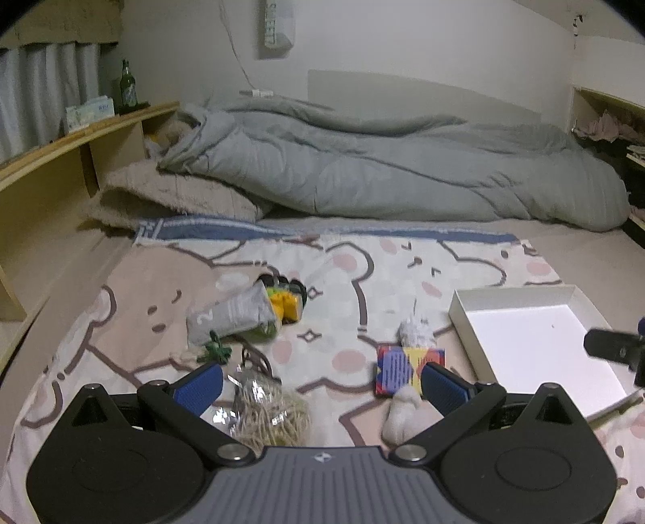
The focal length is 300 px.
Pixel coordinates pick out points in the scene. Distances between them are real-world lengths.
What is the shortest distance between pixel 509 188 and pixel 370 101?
0.669 metres

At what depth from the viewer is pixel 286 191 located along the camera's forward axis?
0.722 m

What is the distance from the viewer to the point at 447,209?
2.531 feet

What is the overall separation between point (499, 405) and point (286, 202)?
0.739m

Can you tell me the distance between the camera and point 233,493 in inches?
1.88

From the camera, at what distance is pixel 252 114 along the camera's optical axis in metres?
0.804

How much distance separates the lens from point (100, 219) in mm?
621

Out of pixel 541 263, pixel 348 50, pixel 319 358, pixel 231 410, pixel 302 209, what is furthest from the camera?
pixel 348 50

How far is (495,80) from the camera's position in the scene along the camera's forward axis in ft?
3.125

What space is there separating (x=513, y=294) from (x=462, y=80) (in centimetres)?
110.6

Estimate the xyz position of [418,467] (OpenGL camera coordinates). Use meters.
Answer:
(0.021, -0.038, -0.057)

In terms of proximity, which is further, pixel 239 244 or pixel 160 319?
pixel 239 244

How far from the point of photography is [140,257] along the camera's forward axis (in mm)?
550

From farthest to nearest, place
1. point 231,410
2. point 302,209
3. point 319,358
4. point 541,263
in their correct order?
1. point 302,209
2. point 541,263
3. point 319,358
4. point 231,410

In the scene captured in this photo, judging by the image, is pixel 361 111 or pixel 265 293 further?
pixel 361 111

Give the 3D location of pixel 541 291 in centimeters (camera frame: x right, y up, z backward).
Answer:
(42.1, 0.7, -47.0)

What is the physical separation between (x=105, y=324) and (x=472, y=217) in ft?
3.053

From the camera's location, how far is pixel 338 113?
0.922m

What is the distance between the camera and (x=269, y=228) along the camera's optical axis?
695 mm

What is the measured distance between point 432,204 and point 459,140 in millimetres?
432

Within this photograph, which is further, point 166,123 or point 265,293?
point 166,123

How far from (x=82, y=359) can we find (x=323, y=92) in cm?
121.5

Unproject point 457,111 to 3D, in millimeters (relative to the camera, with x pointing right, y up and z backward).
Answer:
(601, 812, -1058)
